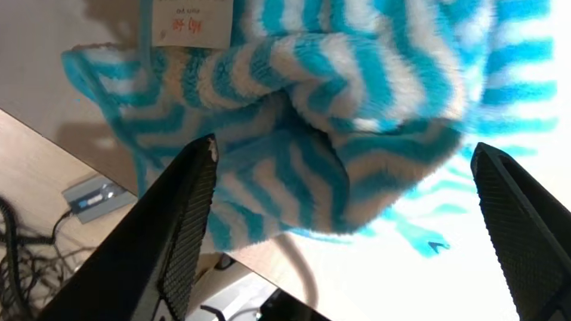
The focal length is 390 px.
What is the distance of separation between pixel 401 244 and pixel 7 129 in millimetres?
1051

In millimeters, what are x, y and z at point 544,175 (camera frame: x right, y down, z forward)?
(162, 9, 230)

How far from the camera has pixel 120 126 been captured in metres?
0.20

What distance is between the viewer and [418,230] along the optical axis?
0.778ft

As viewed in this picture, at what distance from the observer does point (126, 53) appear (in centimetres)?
19.8

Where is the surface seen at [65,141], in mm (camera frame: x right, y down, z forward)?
(-122, -10, 223)

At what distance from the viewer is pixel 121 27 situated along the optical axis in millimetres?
204

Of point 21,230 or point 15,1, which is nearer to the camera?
point 15,1

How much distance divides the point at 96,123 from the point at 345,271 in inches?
6.75

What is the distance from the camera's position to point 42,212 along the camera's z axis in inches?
40.79

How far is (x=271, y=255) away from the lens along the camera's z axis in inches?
9.51

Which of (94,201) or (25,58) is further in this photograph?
(94,201)

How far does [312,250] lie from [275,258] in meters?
0.02

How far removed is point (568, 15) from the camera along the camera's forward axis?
0.20 metres

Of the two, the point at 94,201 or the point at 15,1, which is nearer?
the point at 15,1

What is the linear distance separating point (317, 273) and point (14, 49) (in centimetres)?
21.0

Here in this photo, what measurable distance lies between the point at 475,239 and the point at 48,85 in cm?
26.6

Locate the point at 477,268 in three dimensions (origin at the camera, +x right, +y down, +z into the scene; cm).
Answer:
(12.7, 7.1, 24.7)

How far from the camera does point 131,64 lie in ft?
0.64

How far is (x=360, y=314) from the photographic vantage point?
256 millimetres

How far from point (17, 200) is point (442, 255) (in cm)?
111.4
